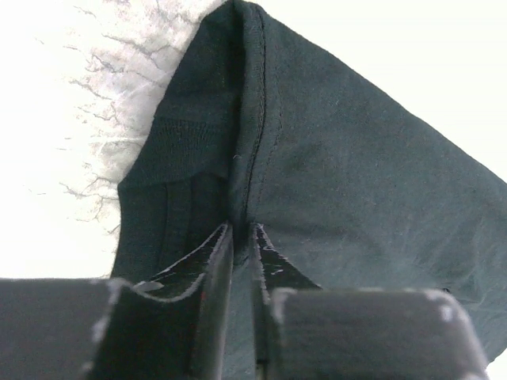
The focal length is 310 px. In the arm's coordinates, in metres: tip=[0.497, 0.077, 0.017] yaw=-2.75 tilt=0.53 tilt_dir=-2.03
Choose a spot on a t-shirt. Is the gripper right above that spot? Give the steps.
T-shirt: pixel (341, 175)
Spot straight below the gripper: (240, 228)
Error right in the image ≈ 0.052 m
Error up in the image ≈ 0.021 m
Image right, in the arm's axes = (cos(yaw), sin(yaw)) = (cos(-2.75), sin(-2.75)) = (-0.924, -0.382)
Image up, in the arm's axes = (-sin(yaw), cos(yaw)) = (0.382, -0.924)
Move = error right × image right + error up × image up = 0.052 × (-0.924, -0.382) + 0.021 × (0.382, -0.924) = (-0.040, -0.039) m
Goal = tip + move = (0.497, 0.077) + (-0.040, -0.039) = (0.457, 0.038) m
Distance to move = √((-0.040)² + (-0.039)²) = 0.056 m
Lined up (within 0.02 m)? 0.056 ≥ 0.02, so no
